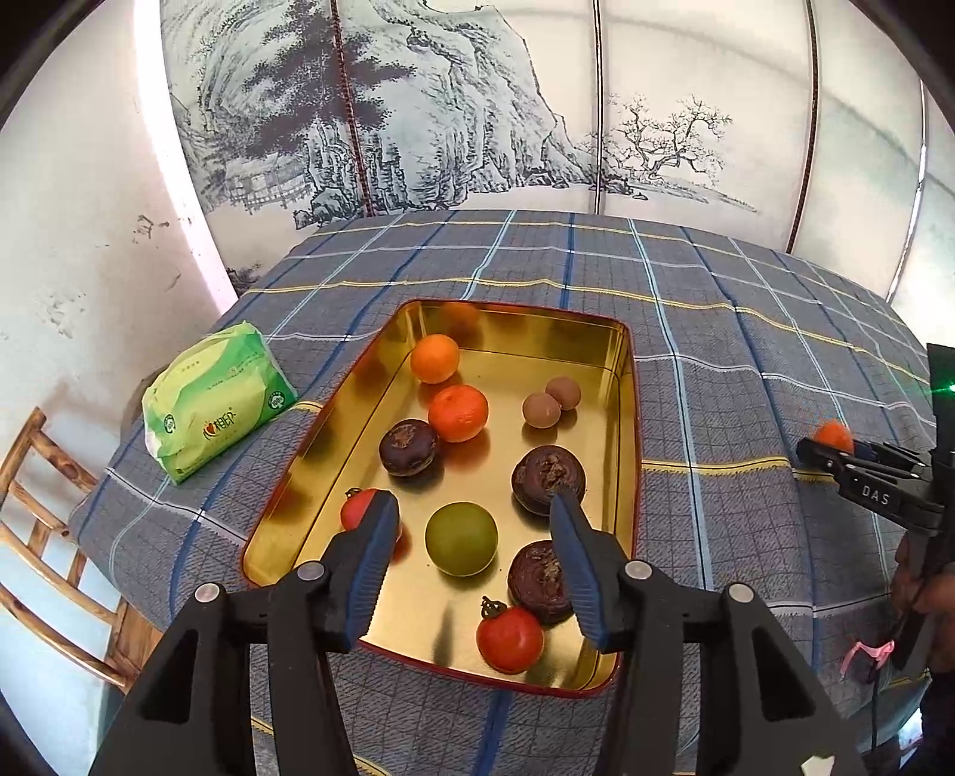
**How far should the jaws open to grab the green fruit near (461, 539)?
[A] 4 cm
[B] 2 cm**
A

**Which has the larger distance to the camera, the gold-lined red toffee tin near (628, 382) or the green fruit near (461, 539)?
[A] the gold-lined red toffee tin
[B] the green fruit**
A

